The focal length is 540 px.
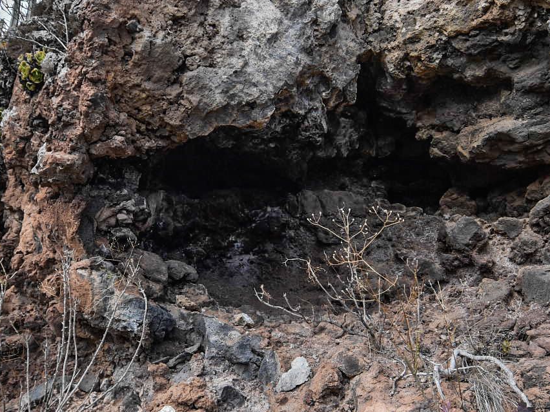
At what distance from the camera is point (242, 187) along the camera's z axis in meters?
5.47

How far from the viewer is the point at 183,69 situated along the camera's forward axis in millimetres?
4440

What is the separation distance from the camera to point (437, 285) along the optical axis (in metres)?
4.49

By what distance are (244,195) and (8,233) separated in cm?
209

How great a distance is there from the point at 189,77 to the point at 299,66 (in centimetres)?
98

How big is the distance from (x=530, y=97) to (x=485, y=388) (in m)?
2.77

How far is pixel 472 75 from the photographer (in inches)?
188

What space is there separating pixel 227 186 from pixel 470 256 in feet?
7.94

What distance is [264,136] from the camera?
479 cm

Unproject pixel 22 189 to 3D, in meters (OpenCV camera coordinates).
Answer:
(-2.11, -0.15, 4.68)

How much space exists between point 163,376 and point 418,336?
69.2 inches

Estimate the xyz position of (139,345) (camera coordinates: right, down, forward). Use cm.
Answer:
(-87, 90, 359)

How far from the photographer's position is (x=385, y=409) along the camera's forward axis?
127 inches

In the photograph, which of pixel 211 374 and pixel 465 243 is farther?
pixel 465 243

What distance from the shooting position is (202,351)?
395cm

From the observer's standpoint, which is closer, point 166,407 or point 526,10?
point 166,407

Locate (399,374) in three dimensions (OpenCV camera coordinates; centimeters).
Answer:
(80, 108, 344)

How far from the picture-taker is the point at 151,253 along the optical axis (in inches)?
172

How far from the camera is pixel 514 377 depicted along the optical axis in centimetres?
304

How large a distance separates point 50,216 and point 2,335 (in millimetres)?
929
